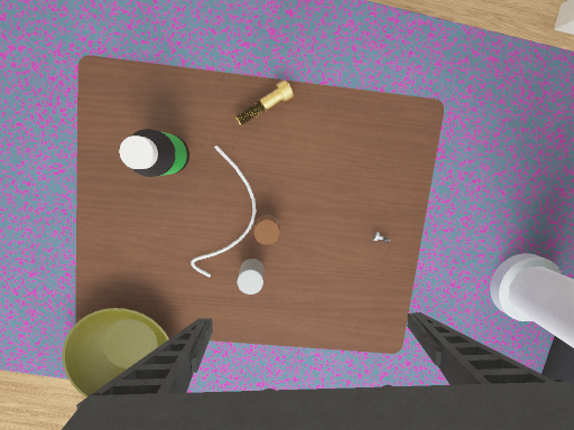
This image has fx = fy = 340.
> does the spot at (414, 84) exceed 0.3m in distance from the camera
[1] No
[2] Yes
[2]
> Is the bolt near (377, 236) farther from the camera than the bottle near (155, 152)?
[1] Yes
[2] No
[1]
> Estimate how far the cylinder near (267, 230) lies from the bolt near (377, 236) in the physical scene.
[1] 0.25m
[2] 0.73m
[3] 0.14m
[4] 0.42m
[3]
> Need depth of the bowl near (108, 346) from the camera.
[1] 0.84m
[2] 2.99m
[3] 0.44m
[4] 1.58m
[3]
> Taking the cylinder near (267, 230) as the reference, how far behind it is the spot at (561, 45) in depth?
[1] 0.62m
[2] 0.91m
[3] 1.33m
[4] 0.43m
[2]
